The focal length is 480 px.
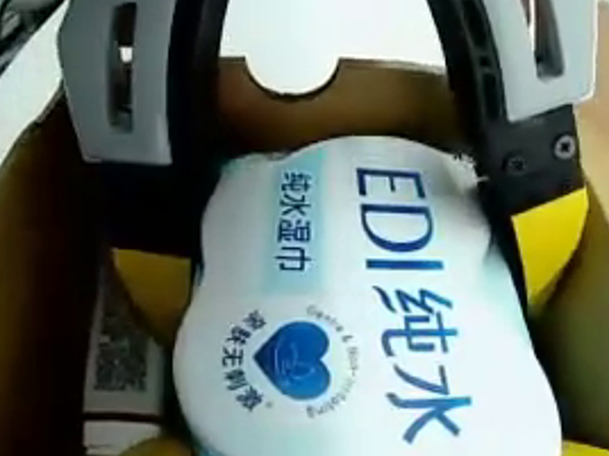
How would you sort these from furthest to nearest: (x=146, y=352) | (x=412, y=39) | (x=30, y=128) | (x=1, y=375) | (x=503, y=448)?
(x=412, y=39)
(x=146, y=352)
(x=30, y=128)
(x=1, y=375)
(x=503, y=448)

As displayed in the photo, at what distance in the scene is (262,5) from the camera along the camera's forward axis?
1.189 feet

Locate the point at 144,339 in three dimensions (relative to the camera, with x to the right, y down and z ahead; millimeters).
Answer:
(-51, 35, 144)

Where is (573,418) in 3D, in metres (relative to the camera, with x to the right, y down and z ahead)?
(0.067, 0.050, 0.101)

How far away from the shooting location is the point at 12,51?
1633mm

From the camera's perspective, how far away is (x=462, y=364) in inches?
3.28

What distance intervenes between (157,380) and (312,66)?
8.96 inches

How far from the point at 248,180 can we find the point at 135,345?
6.7cm

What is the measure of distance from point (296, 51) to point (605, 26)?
22.1 cm

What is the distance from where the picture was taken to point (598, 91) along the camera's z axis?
0.480 ft

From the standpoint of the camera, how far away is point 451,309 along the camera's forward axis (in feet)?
0.304

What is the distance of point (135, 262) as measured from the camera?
0.366ft

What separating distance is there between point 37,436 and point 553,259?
0.147 meters

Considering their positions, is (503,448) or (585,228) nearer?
(503,448)

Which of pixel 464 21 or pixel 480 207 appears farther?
pixel 480 207

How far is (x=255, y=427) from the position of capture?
7.7 cm

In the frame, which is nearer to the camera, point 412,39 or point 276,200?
point 276,200

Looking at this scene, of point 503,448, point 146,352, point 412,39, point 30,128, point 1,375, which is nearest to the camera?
point 503,448

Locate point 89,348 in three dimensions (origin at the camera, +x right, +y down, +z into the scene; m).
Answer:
(-0.070, 0.038, 0.141)

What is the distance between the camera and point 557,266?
109mm

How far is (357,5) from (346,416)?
14.41 inches

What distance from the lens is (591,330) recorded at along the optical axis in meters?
0.101
